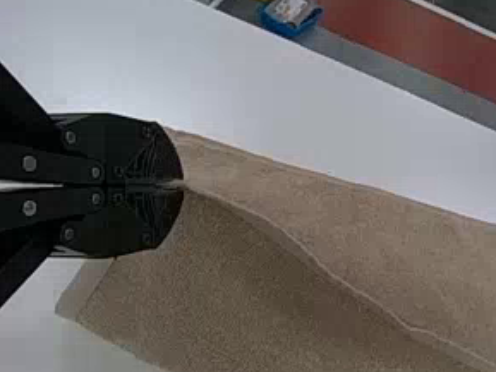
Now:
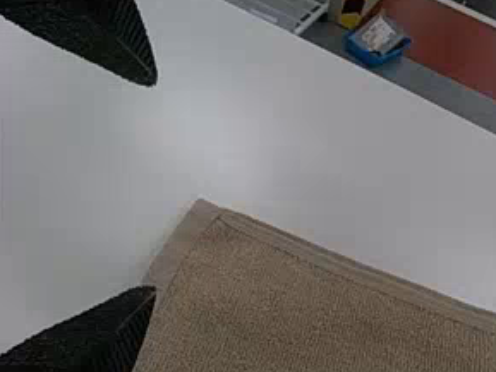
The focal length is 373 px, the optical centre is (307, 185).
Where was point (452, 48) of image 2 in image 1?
[361, 17]
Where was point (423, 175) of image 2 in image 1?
[316, 104]
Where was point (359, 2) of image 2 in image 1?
out of view
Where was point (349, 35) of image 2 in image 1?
[263, 7]
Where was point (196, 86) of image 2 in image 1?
[136, 48]
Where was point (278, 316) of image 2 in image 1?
[221, 192]
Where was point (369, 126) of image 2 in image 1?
[276, 72]
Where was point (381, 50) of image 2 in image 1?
[296, 21]
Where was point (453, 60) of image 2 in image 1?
[364, 28]
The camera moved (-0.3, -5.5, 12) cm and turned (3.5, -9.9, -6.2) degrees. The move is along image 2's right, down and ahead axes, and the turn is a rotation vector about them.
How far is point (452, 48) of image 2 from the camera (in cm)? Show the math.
Match in image 1: (361, 17)
Lens distortion: small
Without the rotation = (361, 17) rotated by (-3.5, 9.9, 6.2) degrees = (444, 47)
Shift in x = 444 - 452 = -8 px, too small to triangulate
Estimated depth: about 216.4 cm
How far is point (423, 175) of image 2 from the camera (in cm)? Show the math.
Match in image 1: (316, 104)
Lens distortion: small
Without the rotation = (316, 104) rotated by (-3.5, 9.9, 6.2) degrees = (388, 131)
Shift in y = 131 - 175 = -44 px
Pixels from centre = 131 - 185 = -54 px
Depth = (focal length * move down - pixels from centre * move ahead) / shift = (373 * (-5.5) - (-54) * 12) / (-44) = (-2051.5 - (-648)) / (-44) = -1403.5 / (-44) = 31.9 cm
